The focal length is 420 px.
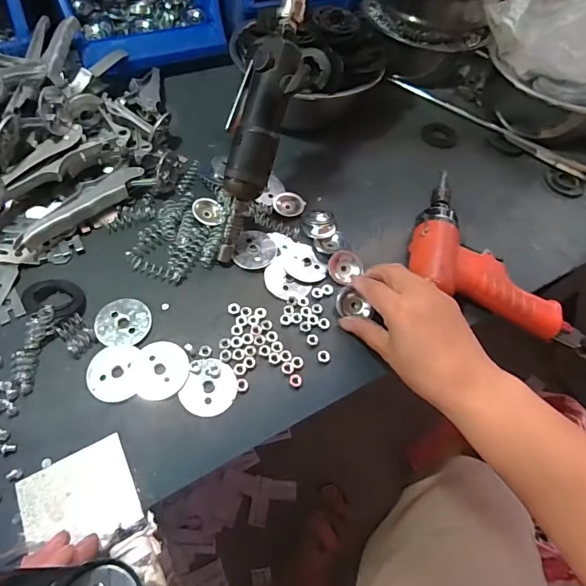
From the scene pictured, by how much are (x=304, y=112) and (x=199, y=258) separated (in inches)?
9.12

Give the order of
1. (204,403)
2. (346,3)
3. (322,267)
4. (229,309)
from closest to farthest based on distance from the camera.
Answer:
(204,403) → (229,309) → (322,267) → (346,3)

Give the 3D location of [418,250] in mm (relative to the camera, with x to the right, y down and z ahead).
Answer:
(119, -42, 410)

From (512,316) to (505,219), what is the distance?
14.3cm

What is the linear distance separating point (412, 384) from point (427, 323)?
4.8 cm

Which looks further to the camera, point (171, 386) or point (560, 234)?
point (560, 234)

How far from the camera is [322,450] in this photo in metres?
0.846

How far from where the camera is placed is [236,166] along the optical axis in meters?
0.362

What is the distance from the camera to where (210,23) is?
1.748ft

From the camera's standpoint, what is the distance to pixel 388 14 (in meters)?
0.570

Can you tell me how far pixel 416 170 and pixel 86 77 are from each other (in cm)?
39.1

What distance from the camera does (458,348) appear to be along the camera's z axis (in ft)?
1.023

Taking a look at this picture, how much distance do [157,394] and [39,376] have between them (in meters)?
0.096

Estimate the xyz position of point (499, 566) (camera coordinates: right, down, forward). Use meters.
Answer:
(0.206, 0.274, 0.471)

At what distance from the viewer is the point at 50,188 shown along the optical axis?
16.09 inches

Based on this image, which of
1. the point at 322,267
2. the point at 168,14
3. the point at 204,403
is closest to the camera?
the point at 204,403

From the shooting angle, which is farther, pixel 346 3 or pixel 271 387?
pixel 346 3

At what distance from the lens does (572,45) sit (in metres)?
0.494

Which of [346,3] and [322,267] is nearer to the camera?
[322,267]

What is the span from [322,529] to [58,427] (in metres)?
0.577

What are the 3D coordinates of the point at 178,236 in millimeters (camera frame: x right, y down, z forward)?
(-114, -57, 399)

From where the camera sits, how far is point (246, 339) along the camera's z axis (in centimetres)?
36.4

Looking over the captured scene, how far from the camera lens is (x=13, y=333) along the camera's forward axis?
335 mm
